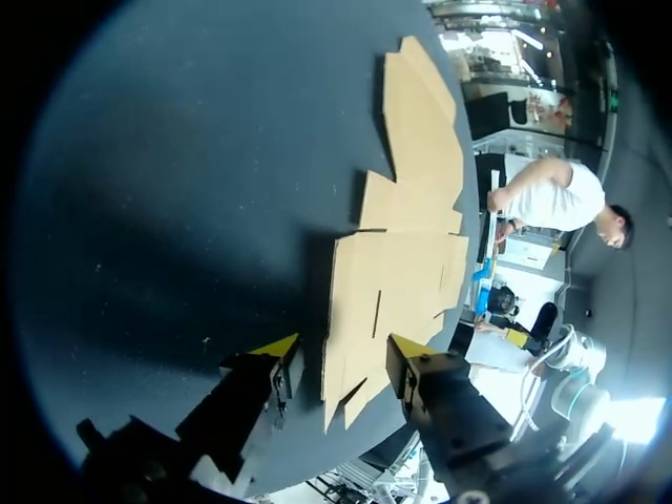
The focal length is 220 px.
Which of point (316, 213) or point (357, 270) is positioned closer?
point (316, 213)

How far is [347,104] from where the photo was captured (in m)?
0.109

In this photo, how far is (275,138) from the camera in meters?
0.082

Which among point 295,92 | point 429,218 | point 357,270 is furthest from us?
point 429,218

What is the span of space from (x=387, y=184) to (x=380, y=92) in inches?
2.91

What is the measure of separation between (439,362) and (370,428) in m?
0.271

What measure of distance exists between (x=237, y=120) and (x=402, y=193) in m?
0.143

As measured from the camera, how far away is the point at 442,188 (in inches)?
10.28

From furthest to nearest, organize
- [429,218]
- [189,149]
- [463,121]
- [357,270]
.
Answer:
[463,121] → [429,218] → [357,270] → [189,149]

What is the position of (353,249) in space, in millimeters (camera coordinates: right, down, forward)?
(5, -6, 137)

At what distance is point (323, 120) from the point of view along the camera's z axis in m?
0.100

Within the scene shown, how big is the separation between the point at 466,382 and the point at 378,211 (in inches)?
4.77

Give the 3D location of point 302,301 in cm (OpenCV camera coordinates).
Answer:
(-2.2, 2.3, 11.4)

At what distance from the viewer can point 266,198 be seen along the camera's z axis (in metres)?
0.087

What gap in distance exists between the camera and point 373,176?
0.451 feet

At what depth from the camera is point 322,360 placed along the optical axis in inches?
5.29

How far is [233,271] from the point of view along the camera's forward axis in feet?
0.267

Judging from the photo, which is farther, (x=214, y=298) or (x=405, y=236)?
(x=405, y=236)

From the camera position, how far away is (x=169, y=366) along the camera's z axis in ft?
0.199

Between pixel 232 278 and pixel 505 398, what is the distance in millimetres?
4534

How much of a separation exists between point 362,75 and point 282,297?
151 mm

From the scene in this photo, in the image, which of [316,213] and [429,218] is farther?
[429,218]

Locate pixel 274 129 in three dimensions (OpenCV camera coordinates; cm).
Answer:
(-3.1, -5.6, 8.1)
